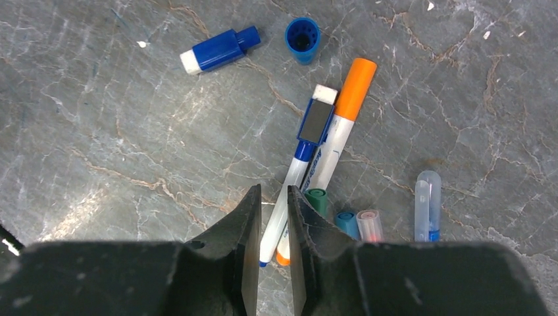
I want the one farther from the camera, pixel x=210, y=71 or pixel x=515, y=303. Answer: pixel x=210, y=71
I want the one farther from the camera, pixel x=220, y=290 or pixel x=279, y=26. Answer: pixel x=279, y=26
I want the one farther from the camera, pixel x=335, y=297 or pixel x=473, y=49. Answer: pixel x=473, y=49
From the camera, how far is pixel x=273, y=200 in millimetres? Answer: 171 millimetres
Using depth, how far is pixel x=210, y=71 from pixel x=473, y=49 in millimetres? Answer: 137 millimetres
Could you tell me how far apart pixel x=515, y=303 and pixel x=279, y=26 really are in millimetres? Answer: 147 millimetres
